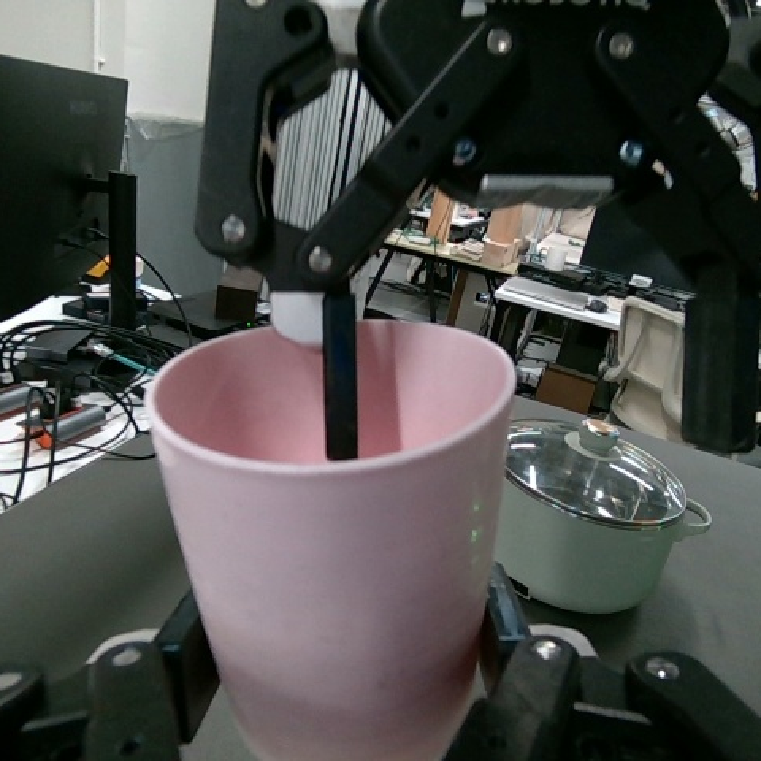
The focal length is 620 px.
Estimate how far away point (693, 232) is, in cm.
14.8
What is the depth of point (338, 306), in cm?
13.9
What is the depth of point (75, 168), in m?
0.911
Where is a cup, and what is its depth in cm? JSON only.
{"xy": [338, 574], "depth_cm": 9.7}
